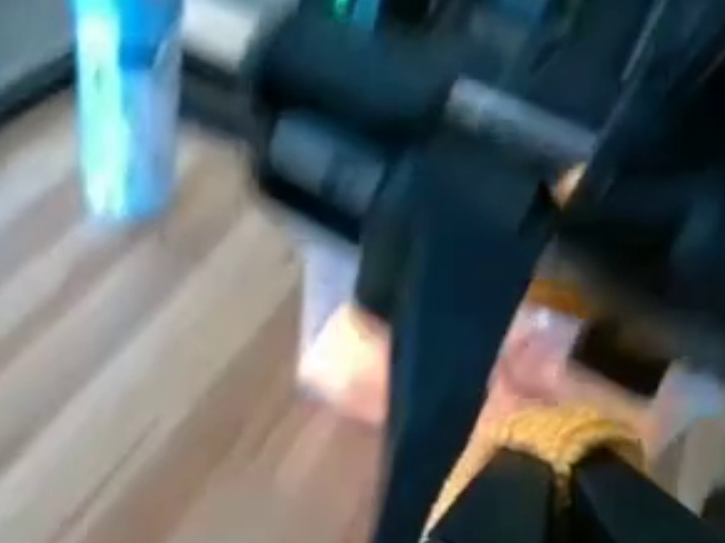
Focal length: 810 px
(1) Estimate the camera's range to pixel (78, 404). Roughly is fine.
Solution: 48 centimeters
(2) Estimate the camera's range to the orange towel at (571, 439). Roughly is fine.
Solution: 10 centimeters
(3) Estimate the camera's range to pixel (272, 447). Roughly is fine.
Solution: 48 centimeters
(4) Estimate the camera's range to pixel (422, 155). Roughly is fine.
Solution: 14 centimeters
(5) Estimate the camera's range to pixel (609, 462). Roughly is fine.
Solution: 9 centimeters
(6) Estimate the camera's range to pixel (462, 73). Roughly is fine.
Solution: 15 centimeters
